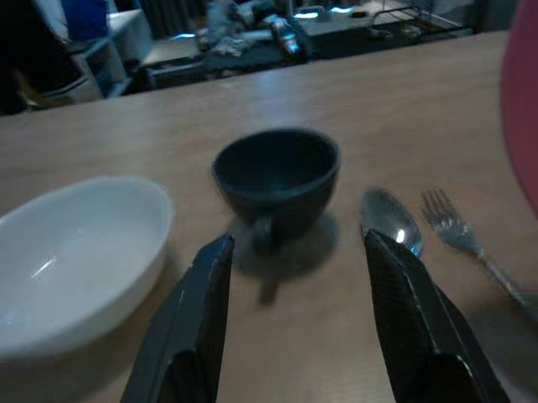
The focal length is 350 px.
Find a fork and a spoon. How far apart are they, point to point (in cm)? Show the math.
Fork: pixel (455, 231), depth ≈ 24.2 cm
Spoon: pixel (390, 221), depth ≈ 25.6 cm
Offset in the image plane ≈ 4.1 cm
Depth offset = 25.6 − 24.2 = 1.4 cm
Straight-line distance = √(offset in the image plane² + depth offset²) = √(4.1² + 1.4²) = 4.3 cm
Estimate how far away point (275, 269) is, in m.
0.239
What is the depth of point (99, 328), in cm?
19.2
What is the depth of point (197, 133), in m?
0.443
